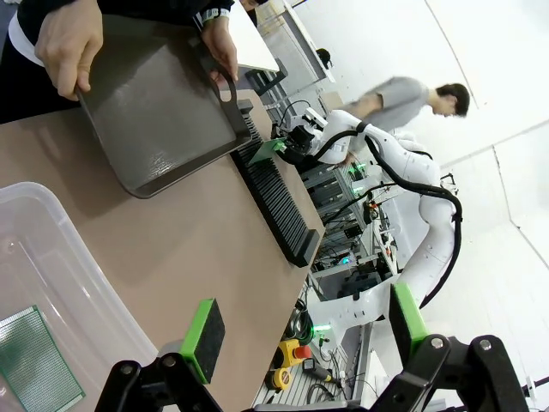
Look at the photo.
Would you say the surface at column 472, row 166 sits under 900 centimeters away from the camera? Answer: Yes.
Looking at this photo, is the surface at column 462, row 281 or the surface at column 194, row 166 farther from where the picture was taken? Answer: surface at column 462, row 281
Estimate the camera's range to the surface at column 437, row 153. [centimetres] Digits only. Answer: 382
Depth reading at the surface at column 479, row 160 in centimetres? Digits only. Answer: 365
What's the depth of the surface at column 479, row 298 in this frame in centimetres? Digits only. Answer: 311
